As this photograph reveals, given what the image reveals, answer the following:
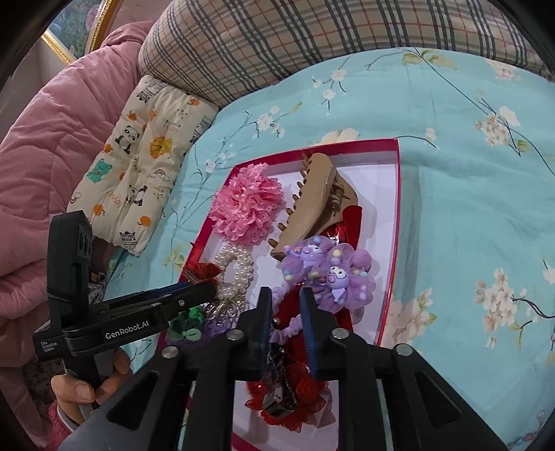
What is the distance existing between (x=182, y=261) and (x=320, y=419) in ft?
0.861

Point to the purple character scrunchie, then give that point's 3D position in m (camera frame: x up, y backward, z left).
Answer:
(330, 271), at (-0.020, -0.126, -0.029)

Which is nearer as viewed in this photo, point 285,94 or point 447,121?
point 447,121

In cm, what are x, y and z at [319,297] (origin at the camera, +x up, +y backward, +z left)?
(-3.7, -12.7, -2.3)

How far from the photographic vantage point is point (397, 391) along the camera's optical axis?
0.050 metres

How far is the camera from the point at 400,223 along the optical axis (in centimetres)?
15.3

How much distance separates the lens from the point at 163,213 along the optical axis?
1.394ft

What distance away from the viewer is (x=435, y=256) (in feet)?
0.414

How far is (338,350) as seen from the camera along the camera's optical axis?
2.84 inches

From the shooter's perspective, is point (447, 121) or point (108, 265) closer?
point (447, 121)

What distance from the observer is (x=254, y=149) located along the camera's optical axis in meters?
0.300

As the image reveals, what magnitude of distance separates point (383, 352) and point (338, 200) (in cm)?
12.1

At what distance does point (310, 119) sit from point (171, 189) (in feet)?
1.208

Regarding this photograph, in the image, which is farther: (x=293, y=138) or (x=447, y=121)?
(x=293, y=138)

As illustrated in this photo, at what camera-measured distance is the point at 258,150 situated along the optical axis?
295mm

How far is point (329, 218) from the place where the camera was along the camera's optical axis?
0.164m

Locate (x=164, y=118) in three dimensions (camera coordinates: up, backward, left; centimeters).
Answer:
(29.1, -40.5, 28.6)

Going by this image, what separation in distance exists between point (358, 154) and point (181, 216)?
30.3 cm

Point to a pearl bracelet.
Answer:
(236, 271)
